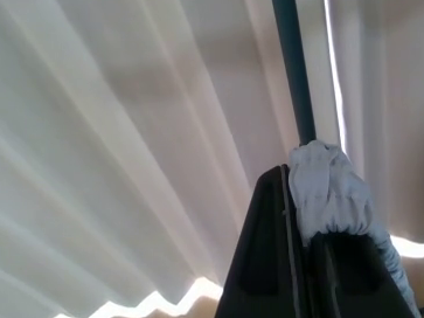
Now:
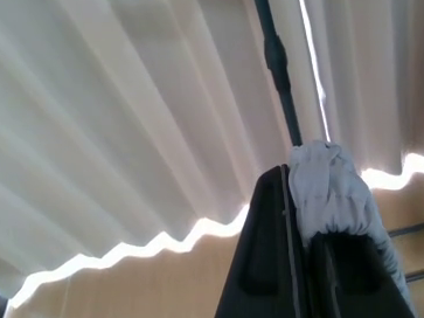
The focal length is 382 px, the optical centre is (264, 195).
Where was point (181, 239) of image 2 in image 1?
[176, 302]
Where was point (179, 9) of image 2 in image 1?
[183, 73]
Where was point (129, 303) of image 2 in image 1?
out of view
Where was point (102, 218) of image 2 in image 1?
[86, 281]
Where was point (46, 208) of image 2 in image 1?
[21, 272]
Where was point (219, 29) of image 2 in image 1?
[231, 95]
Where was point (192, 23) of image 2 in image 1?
[198, 89]
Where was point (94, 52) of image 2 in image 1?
[77, 117]
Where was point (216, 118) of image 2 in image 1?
[222, 187]
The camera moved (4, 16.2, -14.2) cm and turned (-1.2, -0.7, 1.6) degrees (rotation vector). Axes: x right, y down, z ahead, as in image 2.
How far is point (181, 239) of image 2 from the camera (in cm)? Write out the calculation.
Match in image 1: (176, 302)
Lens distortion: small
With the camera's turn undone = (176, 302) rotated by (1.2, 0.7, -1.6) degrees = (184, 295)
Parallax in y = 295 - 239 = 56 px
Pixels from centre = 295 - 195 = 100 px
Depth = (focal length · move down - pixels from centre · move ahead) / parallax = (382 · 16.2 - 100 · (-14.2)) / 56 = (6188.4 - (-1420)) / 56 = 7608.4 / 56 = 135.9 cm
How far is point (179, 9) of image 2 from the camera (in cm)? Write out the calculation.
Match in image 1: (183, 73)
Lens distortion: small
With the camera's turn undone = (183, 73) rotated by (1.2, 0.7, -1.6) degrees = (184, 67)
Parallax in y = 67 - 9 = 58 px
Pixels from centre = 67 - 195 = -128 px
Depth = (focal length · move down - pixels from centre · move ahead) / parallax = (382 · 16.2 - (-128) · (-14.2)) / 58 = (6188.4 - 1817.6) / 58 = 4370.8 / 58 = 75.4 cm
